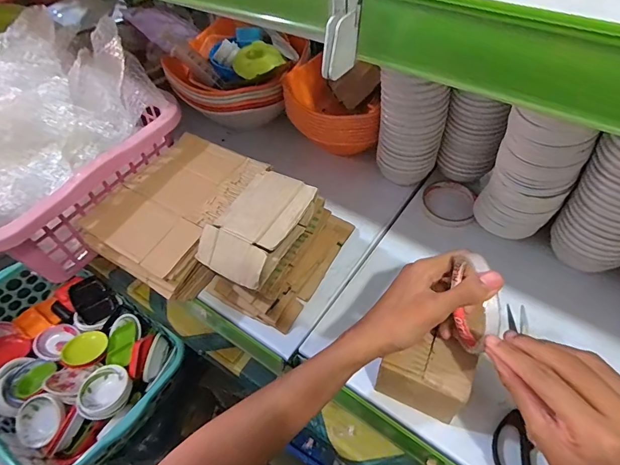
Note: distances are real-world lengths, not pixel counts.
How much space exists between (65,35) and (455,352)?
0.739 metres

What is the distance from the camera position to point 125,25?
0.798m

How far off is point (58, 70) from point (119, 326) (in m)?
0.499

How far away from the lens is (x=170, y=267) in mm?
438

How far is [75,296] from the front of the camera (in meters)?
0.860

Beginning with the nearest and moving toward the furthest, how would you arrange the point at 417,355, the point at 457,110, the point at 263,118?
the point at 417,355 → the point at 457,110 → the point at 263,118

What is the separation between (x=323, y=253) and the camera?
514 millimetres

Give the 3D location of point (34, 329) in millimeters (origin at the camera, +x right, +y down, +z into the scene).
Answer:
(-634, 222, 874)

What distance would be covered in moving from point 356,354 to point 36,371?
770 mm

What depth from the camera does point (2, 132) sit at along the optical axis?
47.9 cm

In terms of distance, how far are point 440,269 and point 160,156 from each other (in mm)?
415

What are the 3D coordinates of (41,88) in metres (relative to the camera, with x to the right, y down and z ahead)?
(-0.361, -0.193, 0.518)

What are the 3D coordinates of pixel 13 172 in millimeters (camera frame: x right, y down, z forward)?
(-374, -76, 483)

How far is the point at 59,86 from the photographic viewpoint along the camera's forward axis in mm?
539

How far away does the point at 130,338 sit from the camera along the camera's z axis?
768 mm

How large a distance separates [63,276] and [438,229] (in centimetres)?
53.5

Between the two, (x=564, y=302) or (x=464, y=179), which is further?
(x=464, y=179)

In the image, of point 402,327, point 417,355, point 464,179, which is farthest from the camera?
point 464,179

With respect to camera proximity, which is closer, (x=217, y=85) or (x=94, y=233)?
(x=94, y=233)

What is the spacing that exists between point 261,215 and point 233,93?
0.897ft

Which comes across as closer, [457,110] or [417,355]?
[417,355]

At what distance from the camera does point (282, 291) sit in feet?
1.501

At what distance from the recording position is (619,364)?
0.439 metres
